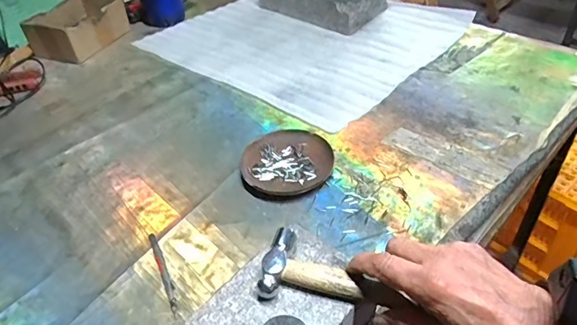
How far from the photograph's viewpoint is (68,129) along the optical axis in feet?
2.145

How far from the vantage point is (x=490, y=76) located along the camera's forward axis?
0.680m

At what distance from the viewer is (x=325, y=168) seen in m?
0.542

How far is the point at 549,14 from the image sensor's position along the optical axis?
1.977 m

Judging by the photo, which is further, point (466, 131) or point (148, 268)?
point (466, 131)

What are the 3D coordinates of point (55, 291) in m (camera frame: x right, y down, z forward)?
(-0.237, 0.131, 0.444)

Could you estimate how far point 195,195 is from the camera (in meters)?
0.534

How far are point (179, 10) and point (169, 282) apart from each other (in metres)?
0.669

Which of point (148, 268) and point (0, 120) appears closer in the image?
point (148, 268)

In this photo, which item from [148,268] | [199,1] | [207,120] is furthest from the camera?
[199,1]

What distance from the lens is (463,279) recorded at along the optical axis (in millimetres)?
278

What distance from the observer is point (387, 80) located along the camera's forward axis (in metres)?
0.681

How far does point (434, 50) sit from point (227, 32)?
1.300ft

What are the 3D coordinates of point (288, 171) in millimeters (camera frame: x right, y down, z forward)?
(0, 11, 539)

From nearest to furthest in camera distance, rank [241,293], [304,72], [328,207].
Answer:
1. [241,293]
2. [328,207]
3. [304,72]

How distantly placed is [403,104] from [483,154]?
14.2cm

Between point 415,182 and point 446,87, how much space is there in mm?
224

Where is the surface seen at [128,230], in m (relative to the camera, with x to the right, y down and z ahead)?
(-0.180, 0.077, 0.493)

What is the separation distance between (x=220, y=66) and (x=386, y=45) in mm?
294

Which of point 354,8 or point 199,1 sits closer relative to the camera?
point 354,8

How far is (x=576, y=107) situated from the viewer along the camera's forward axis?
1.964 ft

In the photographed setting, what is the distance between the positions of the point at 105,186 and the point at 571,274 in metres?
0.499

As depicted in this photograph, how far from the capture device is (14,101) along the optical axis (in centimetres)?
72.5
